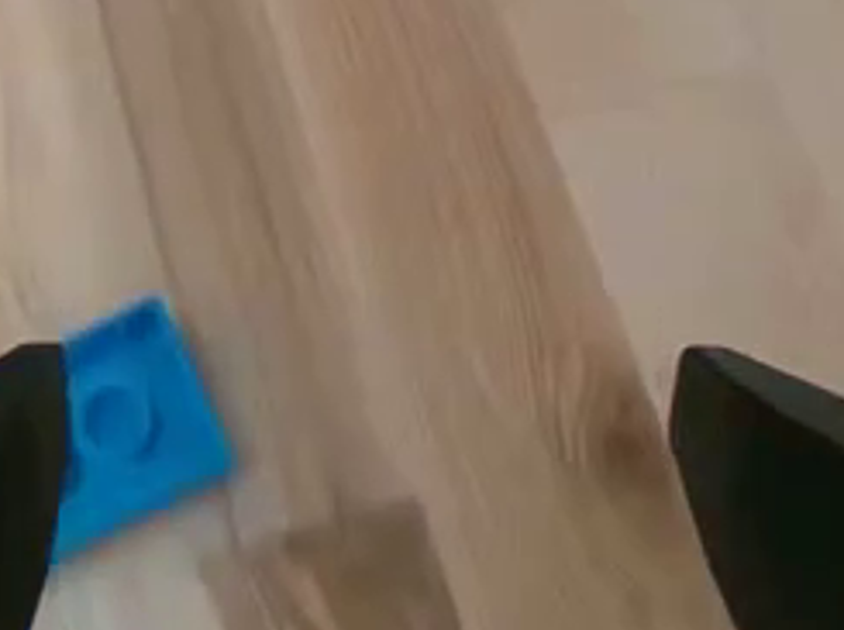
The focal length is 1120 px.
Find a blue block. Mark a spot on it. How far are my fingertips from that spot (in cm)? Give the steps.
Where the fingertips would meet: at (390, 398), depth: about 11.0 cm
Blue block: at (153, 452), depth: about 19.1 cm
Forward = object depth - fingertip depth = 19.1 - 11.0 = 8.1 cm
Right of the fingertips: about -3.3 cm
Down from the fingertips: about 2.4 cm
Total distance = sqrt(forward^2 + right^2 + down^2) = sqrt(8.1^2 + (-3.3)^2 + 2.4^2) = 9.1 cm
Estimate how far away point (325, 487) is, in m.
0.20
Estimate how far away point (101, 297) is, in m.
0.21
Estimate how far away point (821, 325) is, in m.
0.20
